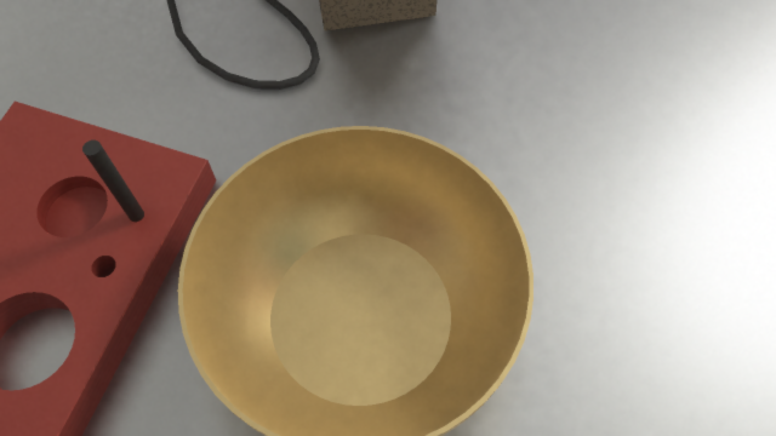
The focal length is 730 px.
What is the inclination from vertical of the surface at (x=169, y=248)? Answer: 0 deg
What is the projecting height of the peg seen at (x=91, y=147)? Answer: 5 cm
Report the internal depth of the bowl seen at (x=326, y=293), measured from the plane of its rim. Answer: 5 cm
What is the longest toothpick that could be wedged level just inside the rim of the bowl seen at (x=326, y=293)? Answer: 12 cm
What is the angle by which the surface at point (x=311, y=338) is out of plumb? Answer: 90 deg
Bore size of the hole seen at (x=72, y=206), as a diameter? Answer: 3 cm
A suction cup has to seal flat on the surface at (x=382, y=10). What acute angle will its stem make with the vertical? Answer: 90 deg
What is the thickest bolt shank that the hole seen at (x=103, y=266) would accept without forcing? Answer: 1 cm
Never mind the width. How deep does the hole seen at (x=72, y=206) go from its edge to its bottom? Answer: 1 cm
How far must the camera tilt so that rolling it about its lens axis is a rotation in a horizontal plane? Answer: 27 deg
